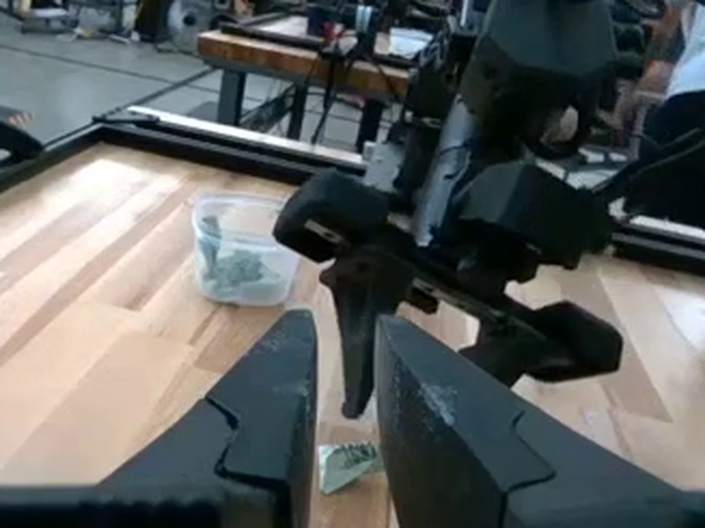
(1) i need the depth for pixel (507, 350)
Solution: 14.4 inches
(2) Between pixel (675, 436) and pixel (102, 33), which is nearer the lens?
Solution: pixel (675, 436)
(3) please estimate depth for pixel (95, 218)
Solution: 22.8 inches
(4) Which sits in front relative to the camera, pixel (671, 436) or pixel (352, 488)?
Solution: pixel (352, 488)
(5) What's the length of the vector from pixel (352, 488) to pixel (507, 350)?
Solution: 4.1 inches
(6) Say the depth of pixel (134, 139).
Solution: 30.6 inches
